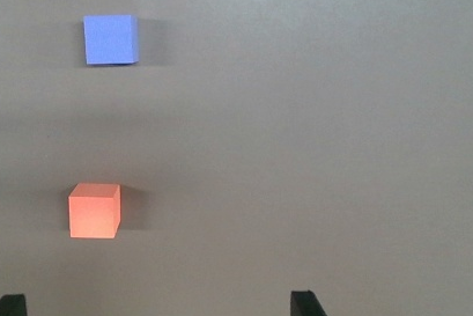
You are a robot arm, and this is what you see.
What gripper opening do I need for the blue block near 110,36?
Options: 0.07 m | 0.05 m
0.07 m
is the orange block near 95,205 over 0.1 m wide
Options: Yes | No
No
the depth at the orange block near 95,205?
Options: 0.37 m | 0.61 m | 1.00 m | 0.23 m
0.61 m
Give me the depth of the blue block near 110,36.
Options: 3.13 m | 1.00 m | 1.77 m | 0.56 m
0.56 m
